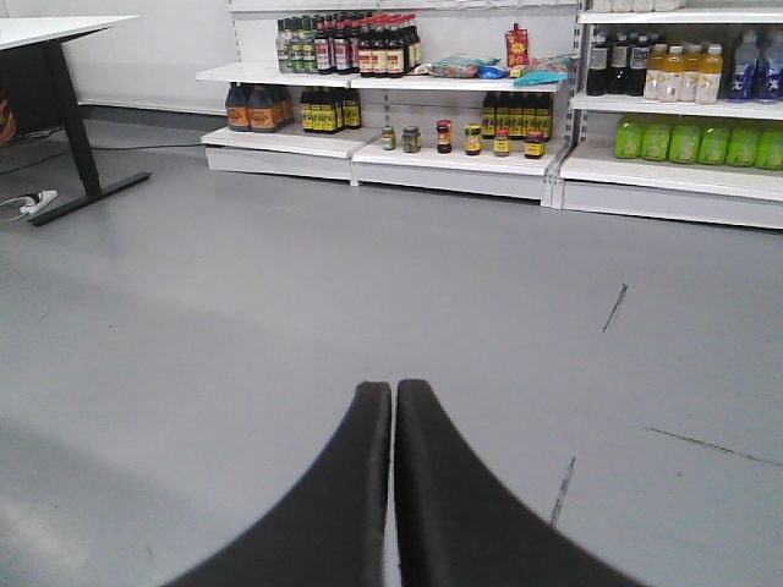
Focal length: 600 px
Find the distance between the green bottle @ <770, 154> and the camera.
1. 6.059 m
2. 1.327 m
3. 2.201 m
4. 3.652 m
3

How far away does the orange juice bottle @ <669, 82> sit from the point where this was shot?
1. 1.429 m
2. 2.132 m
2

